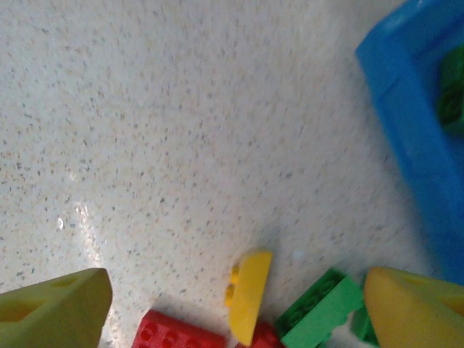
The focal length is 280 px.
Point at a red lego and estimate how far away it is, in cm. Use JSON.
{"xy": [177, 334], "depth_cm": 20.1}
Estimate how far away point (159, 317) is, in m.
0.211
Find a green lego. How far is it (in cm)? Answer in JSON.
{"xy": [320, 309], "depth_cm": 19.2}
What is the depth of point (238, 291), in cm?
19.4
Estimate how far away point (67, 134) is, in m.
0.235
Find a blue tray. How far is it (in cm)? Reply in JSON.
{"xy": [413, 138], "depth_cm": 19.9}
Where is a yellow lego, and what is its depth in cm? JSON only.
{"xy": [247, 293], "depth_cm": 19.4}
